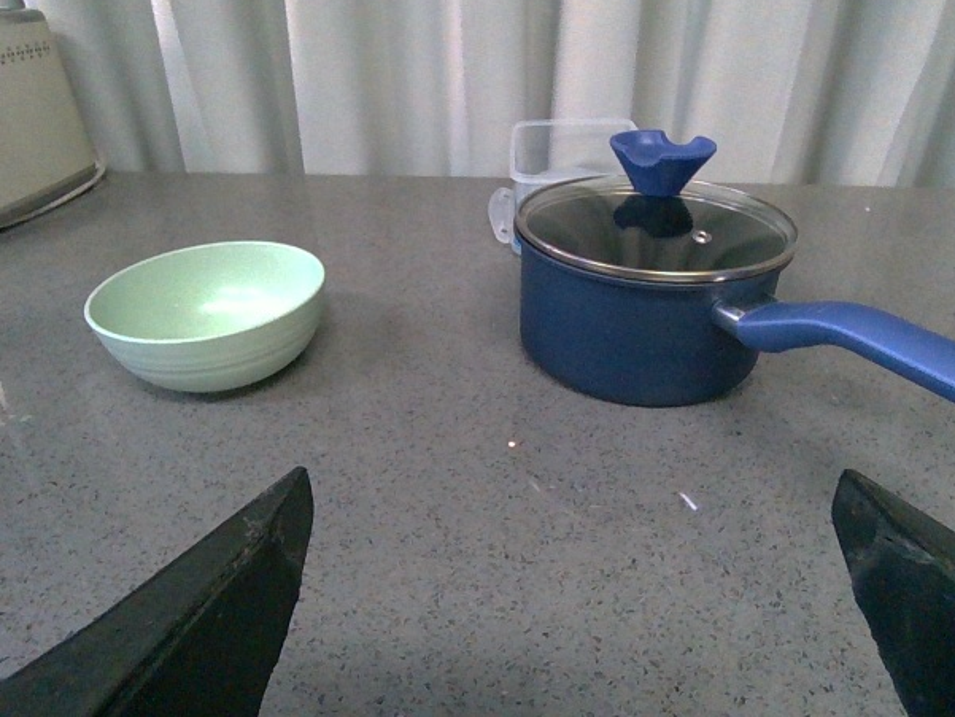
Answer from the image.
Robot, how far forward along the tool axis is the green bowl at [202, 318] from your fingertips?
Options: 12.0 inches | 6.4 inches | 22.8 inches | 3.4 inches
12.0 inches
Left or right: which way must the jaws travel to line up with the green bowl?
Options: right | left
left
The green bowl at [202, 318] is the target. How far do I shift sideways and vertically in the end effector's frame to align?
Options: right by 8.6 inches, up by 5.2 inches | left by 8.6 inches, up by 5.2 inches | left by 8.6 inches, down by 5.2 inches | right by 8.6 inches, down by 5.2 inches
left by 8.6 inches, down by 5.2 inches
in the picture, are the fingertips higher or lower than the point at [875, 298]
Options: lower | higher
lower
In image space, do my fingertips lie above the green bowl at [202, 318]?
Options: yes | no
no
